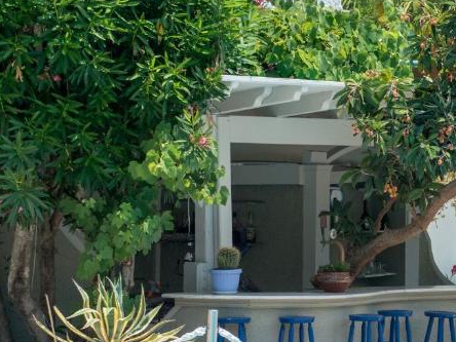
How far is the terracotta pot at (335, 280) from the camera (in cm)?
1251.6
